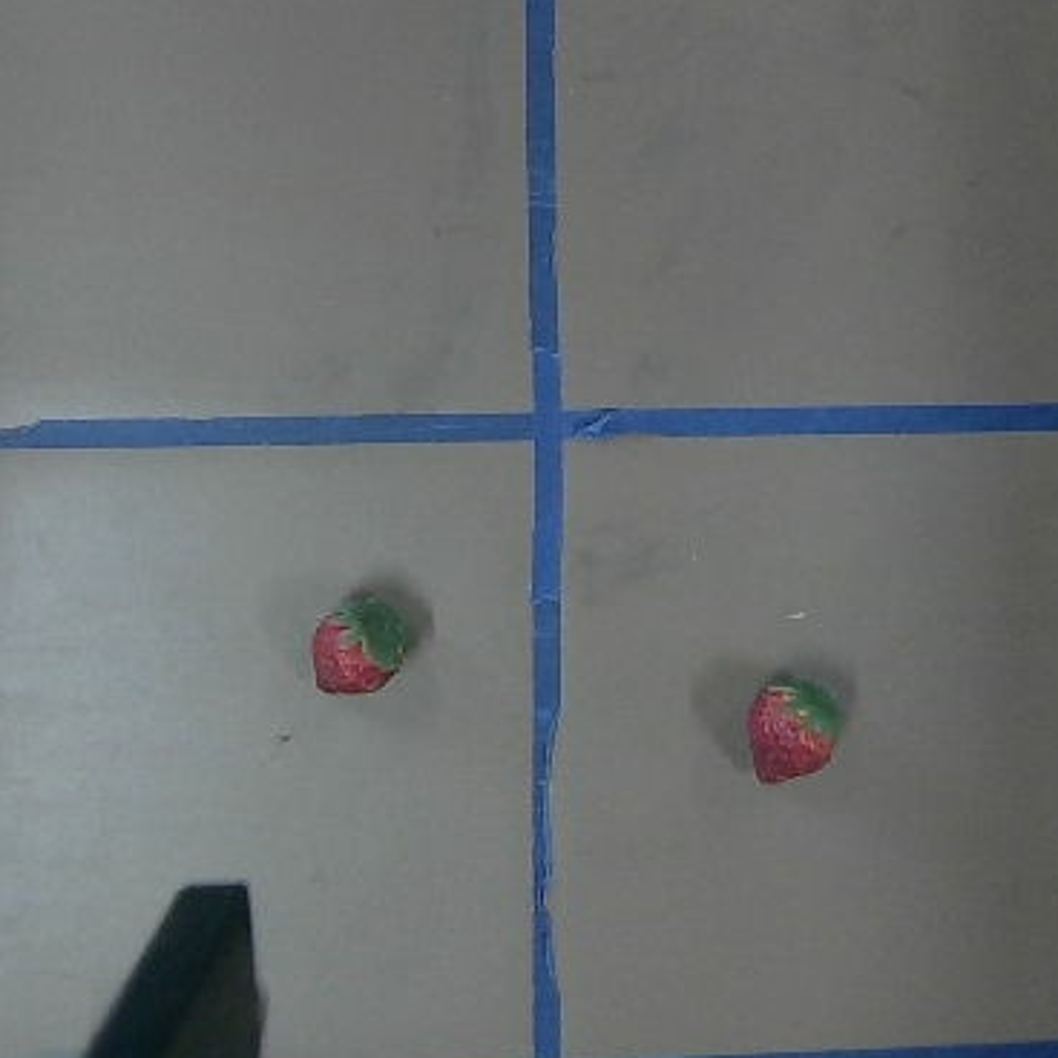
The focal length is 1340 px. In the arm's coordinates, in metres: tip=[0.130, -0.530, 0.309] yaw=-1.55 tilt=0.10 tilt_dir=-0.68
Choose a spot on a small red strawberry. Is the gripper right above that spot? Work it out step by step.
Small red strawberry: pixel (792, 723)
Spot straight below the gripper: (536, 570)
Offset right in the picture ≈ 0.084 m
Offset up in the picture ≈ -0.052 m
Picture right, in the arm's axes = (cos(yaw), sin(yaw)) = (cos(-1.55), sin(-1.55)) = (0.021, -1.000)
Picture up, in the arm's axes = (-sin(yaw), cos(yaw)) = (1.000, 0.021)
Move = offset right * picture right + offset up * picture up = 0.084 * (0.021, -1.000) + (-0.052) * (1.000, 0.021) = (-0.050, -0.085) m
New position = tip + move = (0.130, -0.530) + (-0.050, -0.085) = (0.080, -0.615) m
Length of the move = sqrt((-0.050)^2 + (-0.085)^2) = 0.099 m
Lined up (within 0.02 m)? 0.099 >= 0.02, so no
